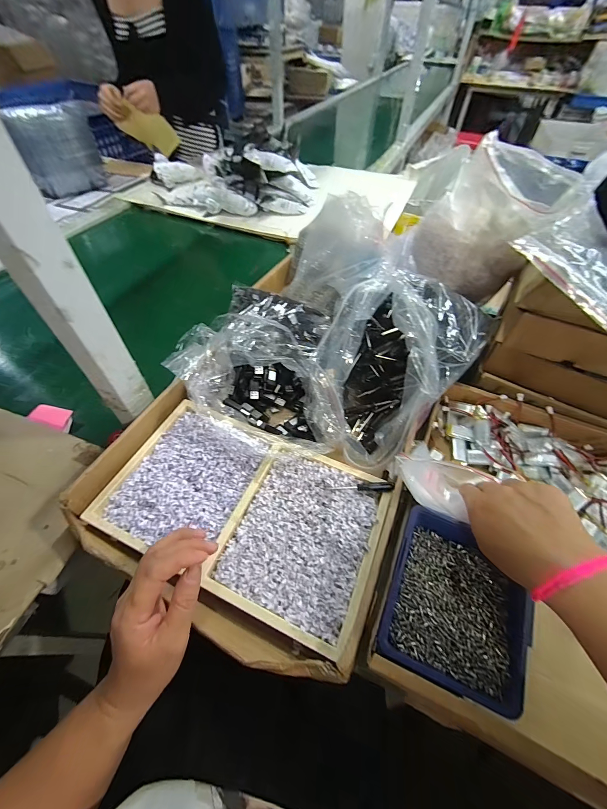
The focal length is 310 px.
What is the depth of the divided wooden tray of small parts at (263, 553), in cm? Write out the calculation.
Opposite edges: (92, 501), (346, 645)
True size: about 36.1 cm
Size in pixels = sqrt((346 - 92)^2 + (645 - 501)^2) = 292 px
Distance from the camera = focal length * true size / size in pixels = 310 * 36.1 / 292 = 38.3 cm
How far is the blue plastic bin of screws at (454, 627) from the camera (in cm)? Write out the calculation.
Opposite edges: (413, 506), (517, 719)
True size: about 23.2 cm
Size in pixels = sqrt((517 - 413)^2 + (719 - 506)^2) = 237 px
Distance from the camera = focal length * true size / size in pixels = 310 * 23.2 / 237 = 30.3 cm
